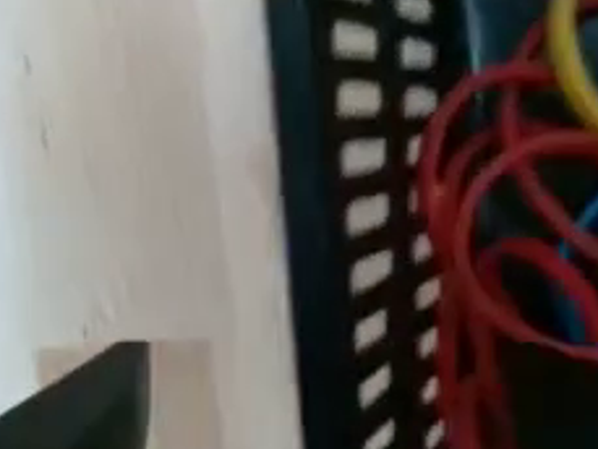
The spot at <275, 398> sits 15.1 cm from the camera.
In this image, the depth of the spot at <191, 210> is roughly 15.2 cm.
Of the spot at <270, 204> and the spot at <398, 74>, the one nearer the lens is the spot at <398, 74>.
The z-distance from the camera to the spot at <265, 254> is 14.9 cm.
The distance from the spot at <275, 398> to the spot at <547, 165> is 6.1 cm.
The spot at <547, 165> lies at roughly 13.2 cm from the camera.
